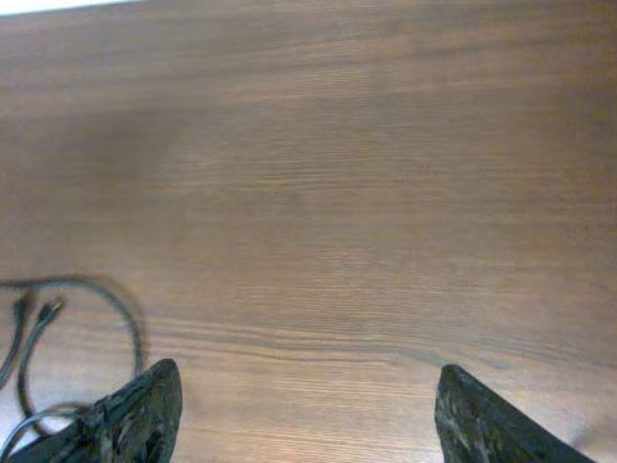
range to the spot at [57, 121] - 50.2 centimetres
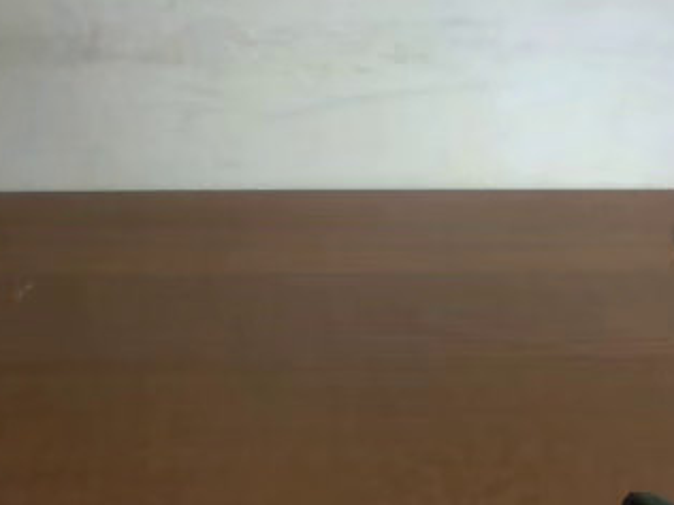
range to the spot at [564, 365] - 41.4 centimetres
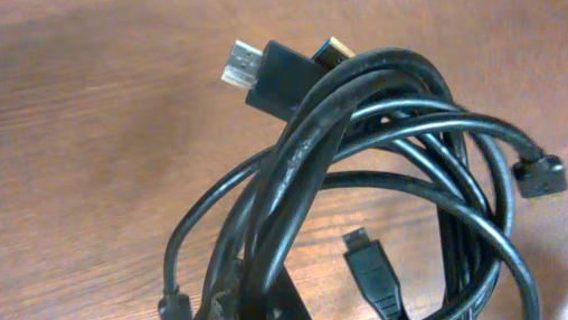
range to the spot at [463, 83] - 34.7 centimetres
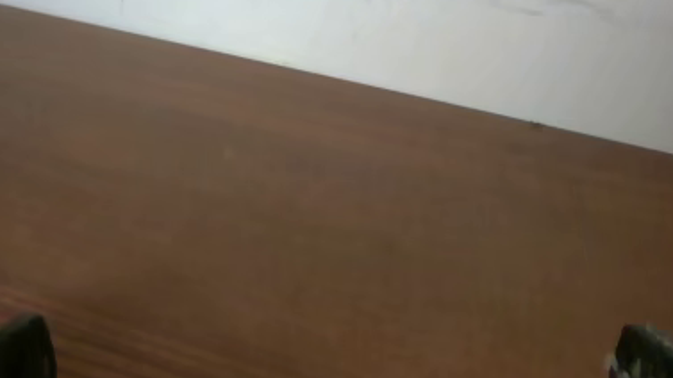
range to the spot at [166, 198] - 41.0 centimetres
